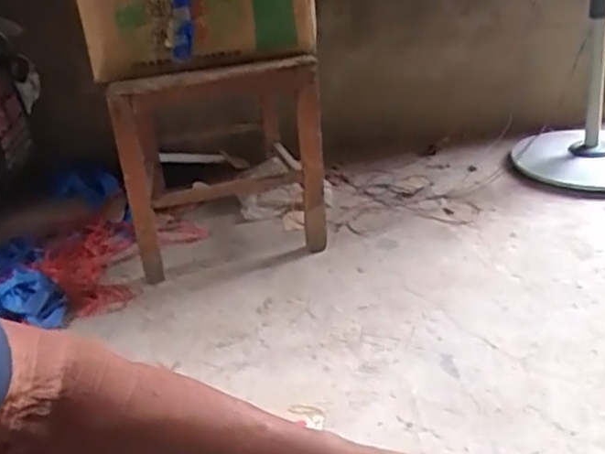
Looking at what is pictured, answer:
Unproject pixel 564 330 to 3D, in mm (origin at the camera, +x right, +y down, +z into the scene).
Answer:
(521, 207, 1323)

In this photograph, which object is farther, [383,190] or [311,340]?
[383,190]

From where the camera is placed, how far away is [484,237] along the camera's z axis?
5.777ft

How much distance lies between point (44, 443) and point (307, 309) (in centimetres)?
112.5

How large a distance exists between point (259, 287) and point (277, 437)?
126.2 centimetres

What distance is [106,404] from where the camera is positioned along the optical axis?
1.117ft

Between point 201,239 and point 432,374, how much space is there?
0.86 metres

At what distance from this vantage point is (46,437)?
1.097 ft

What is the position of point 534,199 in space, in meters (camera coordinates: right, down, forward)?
(0.682, -0.082, 1.956)

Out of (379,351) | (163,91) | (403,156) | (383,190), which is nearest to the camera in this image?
(379,351)

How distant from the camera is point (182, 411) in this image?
1.130ft

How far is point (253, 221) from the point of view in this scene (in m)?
2.00

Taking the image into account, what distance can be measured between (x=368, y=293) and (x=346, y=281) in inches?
3.50

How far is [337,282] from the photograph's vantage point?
5.124 feet

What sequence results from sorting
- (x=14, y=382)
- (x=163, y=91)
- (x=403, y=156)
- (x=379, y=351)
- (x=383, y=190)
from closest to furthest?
(x=14, y=382) < (x=379, y=351) < (x=163, y=91) < (x=383, y=190) < (x=403, y=156)

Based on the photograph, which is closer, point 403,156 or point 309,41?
point 309,41

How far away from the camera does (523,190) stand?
6.529 feet

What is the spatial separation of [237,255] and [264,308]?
0.34 m

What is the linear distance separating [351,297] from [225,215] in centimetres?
65.2

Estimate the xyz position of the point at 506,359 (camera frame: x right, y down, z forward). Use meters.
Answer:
(0.372, 0.241, 1.209)

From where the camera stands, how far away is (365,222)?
6.103 feet

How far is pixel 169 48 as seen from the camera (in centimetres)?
146.3
